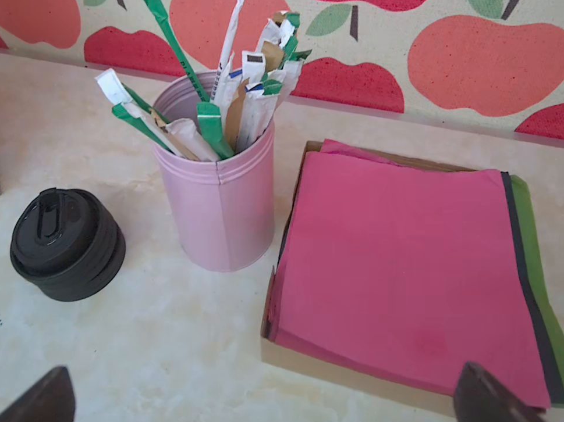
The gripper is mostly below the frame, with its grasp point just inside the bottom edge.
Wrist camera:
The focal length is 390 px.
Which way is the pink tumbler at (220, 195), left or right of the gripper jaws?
Left.
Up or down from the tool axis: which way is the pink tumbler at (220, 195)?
Down.
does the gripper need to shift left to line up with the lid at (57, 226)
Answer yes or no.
Yes.
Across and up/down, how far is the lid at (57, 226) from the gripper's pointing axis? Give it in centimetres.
Left 19.1 centimetres / down 12.1 centimetres.
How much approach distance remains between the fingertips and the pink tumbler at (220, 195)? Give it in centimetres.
Roughly 20.9 centimetres.
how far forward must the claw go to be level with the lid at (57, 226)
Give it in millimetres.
Roughly 239 millimetres.
